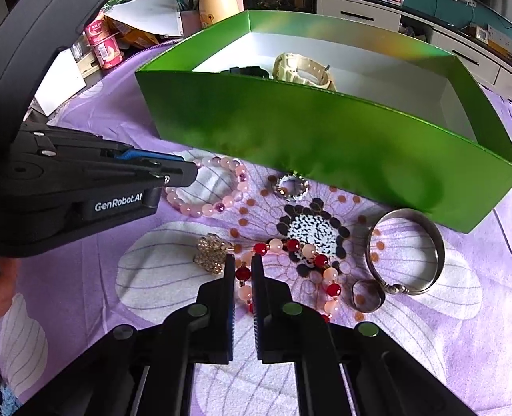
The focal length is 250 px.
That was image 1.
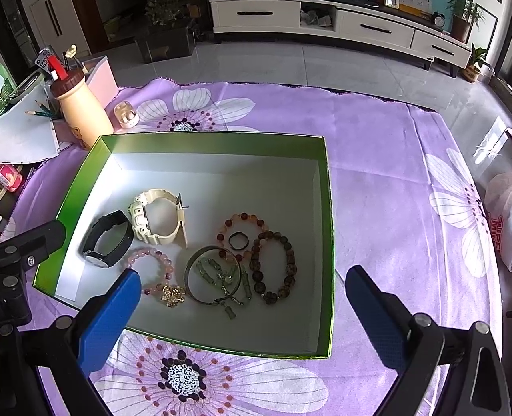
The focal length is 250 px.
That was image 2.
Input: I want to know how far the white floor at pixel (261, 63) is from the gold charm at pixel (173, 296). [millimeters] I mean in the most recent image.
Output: 1458
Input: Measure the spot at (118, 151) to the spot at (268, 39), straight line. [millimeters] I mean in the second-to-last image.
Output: 257
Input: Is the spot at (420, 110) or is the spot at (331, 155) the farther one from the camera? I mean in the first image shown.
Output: spot at (420, 110)
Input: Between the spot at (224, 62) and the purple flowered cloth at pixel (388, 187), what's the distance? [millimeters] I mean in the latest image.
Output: 1411
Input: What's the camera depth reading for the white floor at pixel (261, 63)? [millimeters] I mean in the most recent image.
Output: 1310
